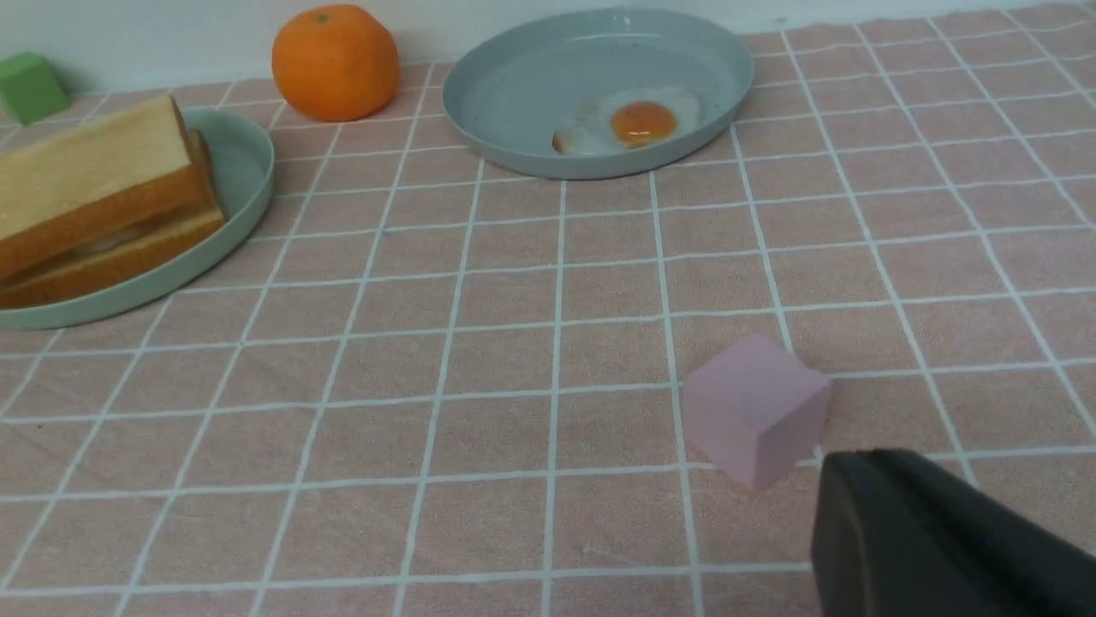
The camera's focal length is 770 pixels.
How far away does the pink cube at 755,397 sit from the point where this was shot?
Somewhere near 25.6 centimetres.
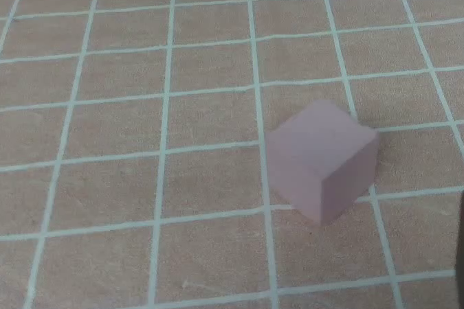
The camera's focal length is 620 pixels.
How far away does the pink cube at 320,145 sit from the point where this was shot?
Somewhere near 25.7 centimetres.
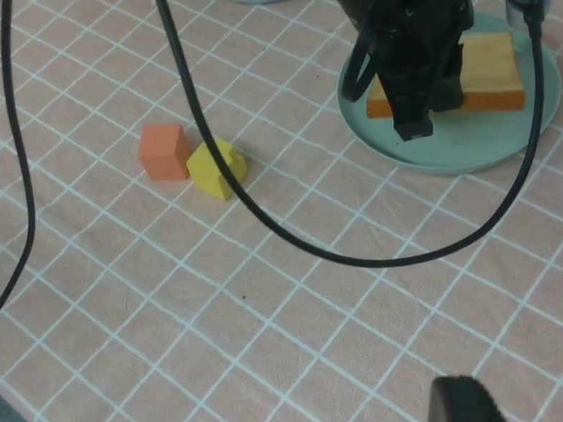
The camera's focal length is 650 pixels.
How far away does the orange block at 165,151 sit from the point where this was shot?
Somewhere near 55.8 centimetres.
